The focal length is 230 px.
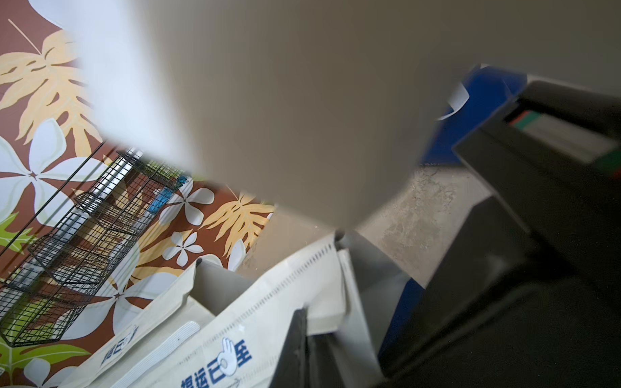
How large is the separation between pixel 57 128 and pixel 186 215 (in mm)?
314

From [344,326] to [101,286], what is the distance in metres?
0.740

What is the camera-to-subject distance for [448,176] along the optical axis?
380 millimetres

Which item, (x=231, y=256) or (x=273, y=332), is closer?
(x=273, y=332)

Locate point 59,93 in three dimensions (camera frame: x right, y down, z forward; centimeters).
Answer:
(-53.1, -20.0, 46.9)

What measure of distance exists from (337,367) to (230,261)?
0.726 metres

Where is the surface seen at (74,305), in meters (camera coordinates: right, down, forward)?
(-0.554, 0.244, 0.534)

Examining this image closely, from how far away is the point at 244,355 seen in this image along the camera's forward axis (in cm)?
10.4

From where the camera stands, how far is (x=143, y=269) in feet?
1.990

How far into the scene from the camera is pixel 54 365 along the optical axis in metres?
0.543

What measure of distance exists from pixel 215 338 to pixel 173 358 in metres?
0.044

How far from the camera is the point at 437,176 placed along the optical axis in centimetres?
39.5

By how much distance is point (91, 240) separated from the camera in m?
0.535

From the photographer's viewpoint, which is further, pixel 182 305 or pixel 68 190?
pixel 68 190

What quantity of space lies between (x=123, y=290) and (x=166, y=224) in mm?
183

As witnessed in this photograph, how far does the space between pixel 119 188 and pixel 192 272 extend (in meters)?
0.546

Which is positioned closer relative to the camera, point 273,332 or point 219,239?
point 273,332

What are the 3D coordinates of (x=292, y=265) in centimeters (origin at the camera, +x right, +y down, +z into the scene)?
(-0.8, 2.8, 9.6)

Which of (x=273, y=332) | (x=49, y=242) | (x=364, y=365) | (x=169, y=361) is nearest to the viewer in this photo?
(x=364, y=365)

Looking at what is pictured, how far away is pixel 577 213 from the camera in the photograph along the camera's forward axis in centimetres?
4.3

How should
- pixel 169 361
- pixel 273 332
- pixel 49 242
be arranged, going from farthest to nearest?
pixel 49 242 → pixel 169 361 → pixel 273 332

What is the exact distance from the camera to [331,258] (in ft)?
0.287

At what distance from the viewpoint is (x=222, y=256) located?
71.0 cm
